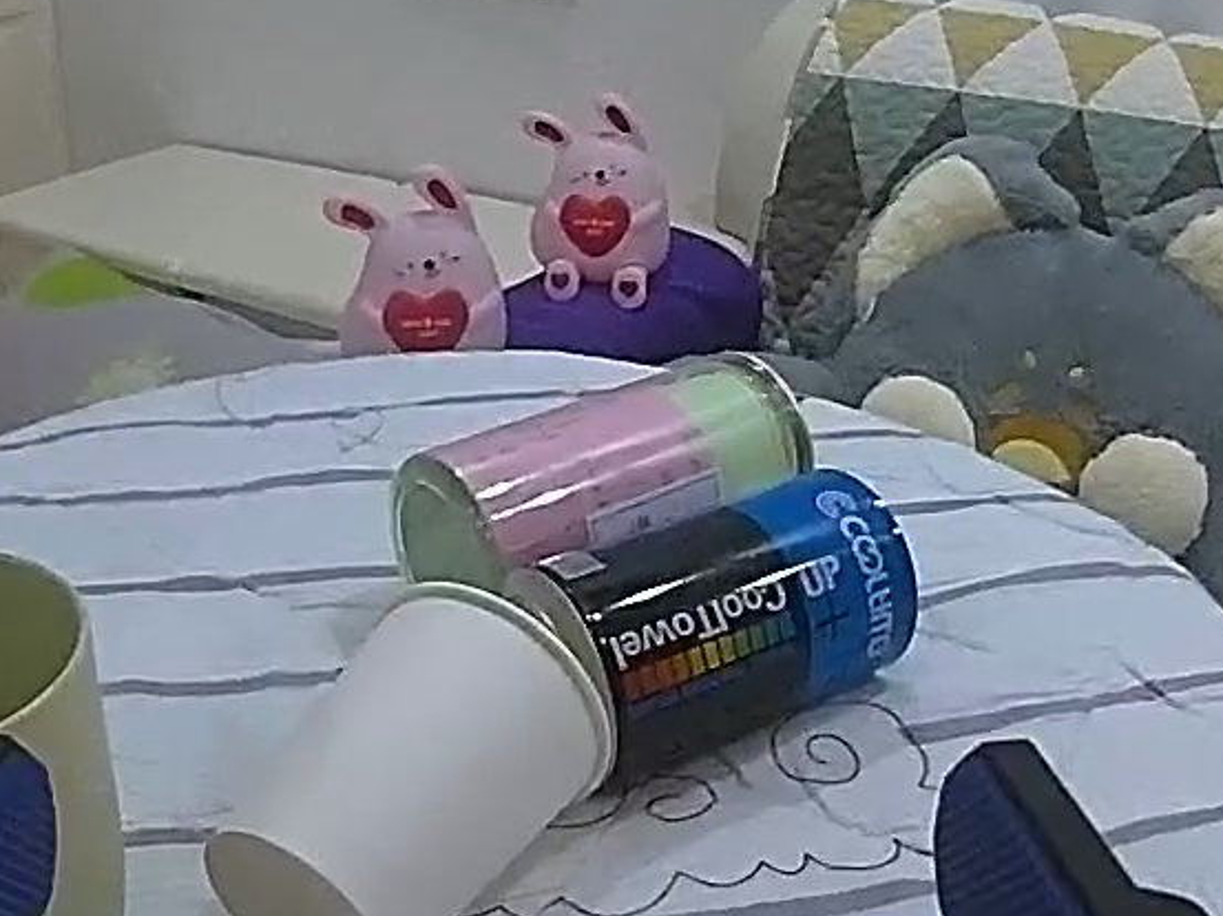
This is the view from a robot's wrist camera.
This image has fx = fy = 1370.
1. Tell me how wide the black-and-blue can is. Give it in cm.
It's about 6.0 centimetres across.
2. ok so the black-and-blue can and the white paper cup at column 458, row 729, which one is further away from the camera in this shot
That's the black-and-blue can.
